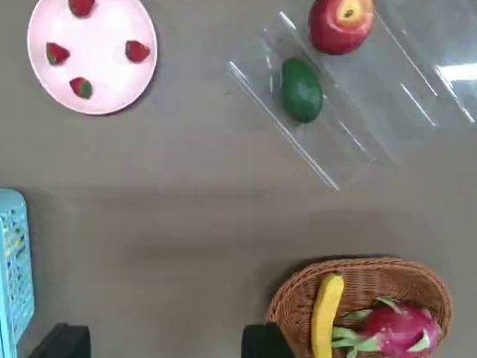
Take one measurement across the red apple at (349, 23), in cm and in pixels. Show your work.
True size ~ 7.4 cm
Opposite edges: (309, 23), (372, 23)
Size in pixels = 372 - 309 = 63 px
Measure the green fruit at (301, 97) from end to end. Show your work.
True size ~ 8.7 cm
Opposite edges: (301, 61), (301, 122)
Size in pixels = 122 - 61 = 61 px
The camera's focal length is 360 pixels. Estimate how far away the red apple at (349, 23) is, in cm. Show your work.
Depth = focal length * true size / size in pixels = 360 * 7.4 / 63 = 42.3 cm
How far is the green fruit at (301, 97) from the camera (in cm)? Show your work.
Depth = focal length * true size / size in pixels = 360 * 8.7 / 61 = 51.3 cm
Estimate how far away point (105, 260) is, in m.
0.666
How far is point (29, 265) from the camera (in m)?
0.642
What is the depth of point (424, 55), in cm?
59.1
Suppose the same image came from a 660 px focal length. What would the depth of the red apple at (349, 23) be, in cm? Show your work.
Depth = focal length * true size / size in pixels = 660 * 7.4 / 63 = 77.5 cm
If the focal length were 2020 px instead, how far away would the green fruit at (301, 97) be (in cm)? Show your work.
Depth = focal length * true size / size in pixels = 2020 * 8.7 / 61 = 288.1 cm
